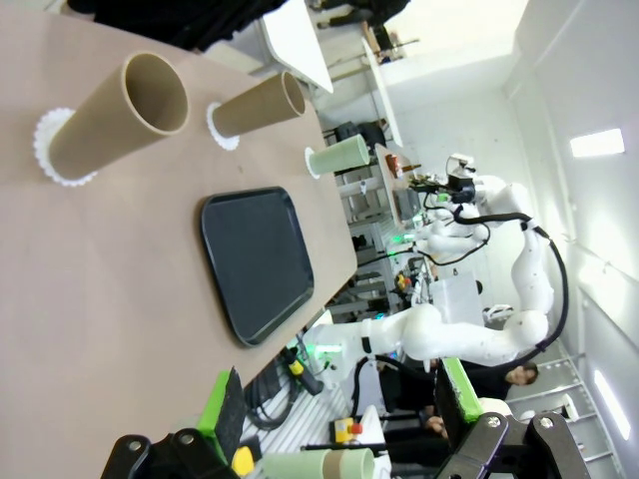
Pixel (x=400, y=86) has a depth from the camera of 405 cm.
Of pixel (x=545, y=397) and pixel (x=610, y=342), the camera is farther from pixel (x=545, y=397).
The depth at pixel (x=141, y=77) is 30 cm.
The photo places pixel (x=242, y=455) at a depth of 65 cm.
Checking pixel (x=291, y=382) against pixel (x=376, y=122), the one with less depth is pixel (x=291, y=382).
